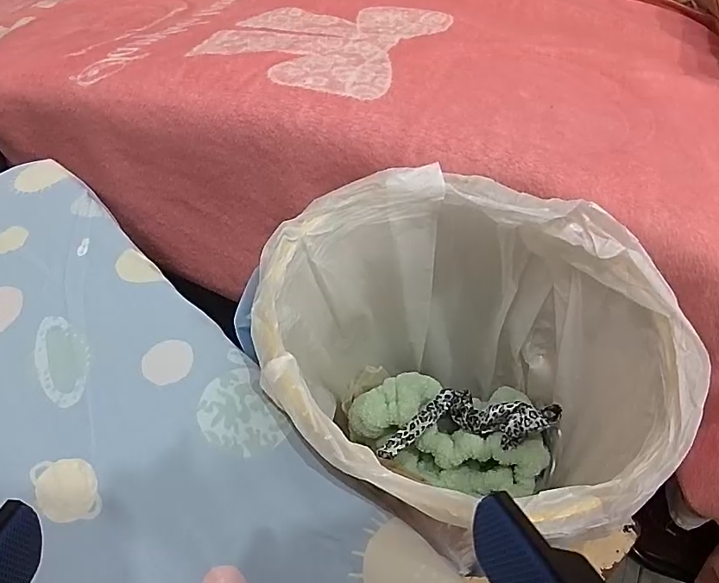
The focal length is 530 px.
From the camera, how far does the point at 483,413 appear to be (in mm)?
385

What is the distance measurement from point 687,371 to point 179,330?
28.3 cm

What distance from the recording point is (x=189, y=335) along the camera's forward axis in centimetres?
28.2

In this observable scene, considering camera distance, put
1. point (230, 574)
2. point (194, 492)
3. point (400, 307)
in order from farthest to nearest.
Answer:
1. point (400, 307)
2. point (194, 492)
3. point (230, 574)

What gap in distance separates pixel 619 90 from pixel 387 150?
271mm

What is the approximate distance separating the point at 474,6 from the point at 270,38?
27.9 cm

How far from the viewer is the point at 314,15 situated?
55.2cm

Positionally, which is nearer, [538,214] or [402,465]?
[538,214]

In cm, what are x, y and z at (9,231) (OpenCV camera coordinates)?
(-27.1, -5.4, 35.0)

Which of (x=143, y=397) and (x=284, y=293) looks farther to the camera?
(x=284, y=293)

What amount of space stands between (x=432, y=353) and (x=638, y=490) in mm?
258

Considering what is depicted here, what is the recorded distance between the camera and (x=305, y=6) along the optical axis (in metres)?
0.579

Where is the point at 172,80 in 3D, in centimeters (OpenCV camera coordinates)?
(-15.9, -19.3, 42.8)

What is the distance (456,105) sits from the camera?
1.317 feet

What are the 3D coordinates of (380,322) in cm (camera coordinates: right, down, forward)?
(1.7, 2.4, 41.9)

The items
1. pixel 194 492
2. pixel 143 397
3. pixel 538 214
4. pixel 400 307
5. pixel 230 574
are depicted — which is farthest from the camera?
pixel 400 307

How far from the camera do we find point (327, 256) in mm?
344

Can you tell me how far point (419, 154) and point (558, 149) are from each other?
0.105 metres

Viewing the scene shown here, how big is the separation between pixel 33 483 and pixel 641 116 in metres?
0.533

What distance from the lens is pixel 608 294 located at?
322 mm

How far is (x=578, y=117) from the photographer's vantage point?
0.407 m

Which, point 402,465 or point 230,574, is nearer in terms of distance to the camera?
point 230,574

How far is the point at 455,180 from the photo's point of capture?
35.4cm
